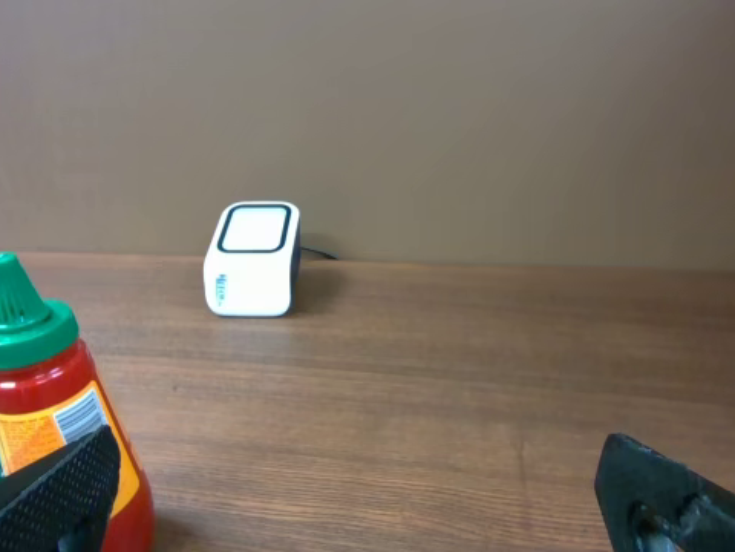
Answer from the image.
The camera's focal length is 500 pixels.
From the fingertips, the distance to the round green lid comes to seven inches.
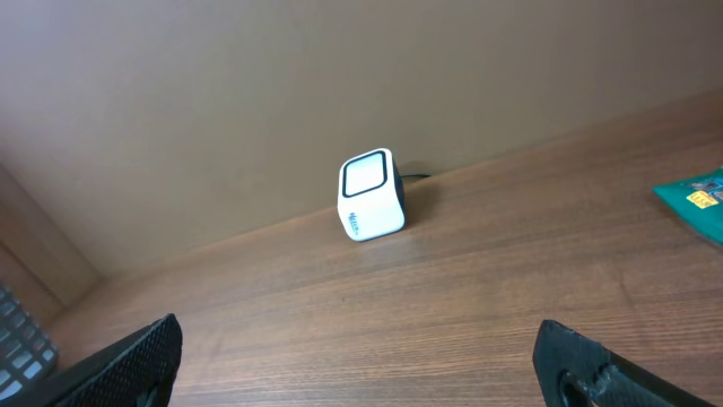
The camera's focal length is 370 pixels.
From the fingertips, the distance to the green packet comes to fifteen inches.
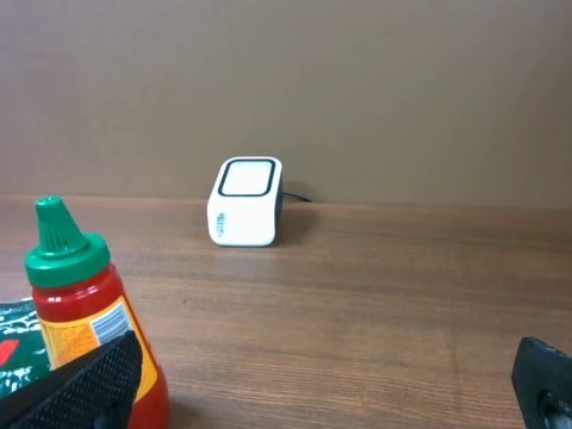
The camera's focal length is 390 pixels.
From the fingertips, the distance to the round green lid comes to seven inches.
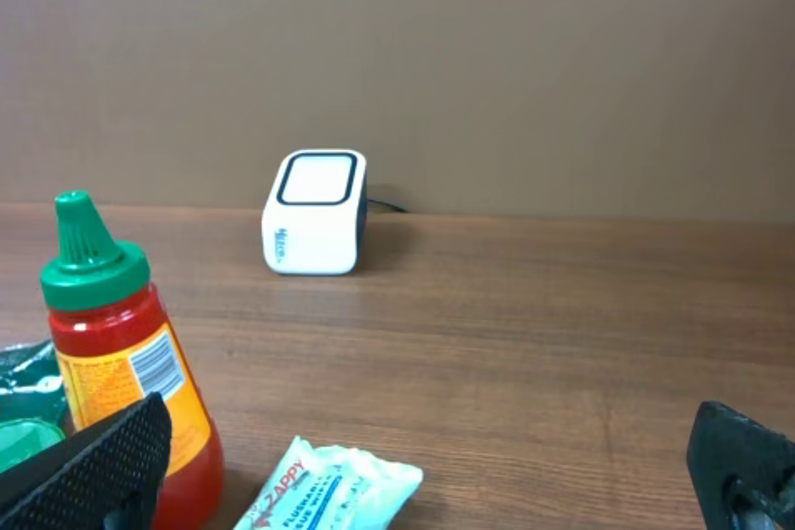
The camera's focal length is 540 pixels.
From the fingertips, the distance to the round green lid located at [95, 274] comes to seven inches.
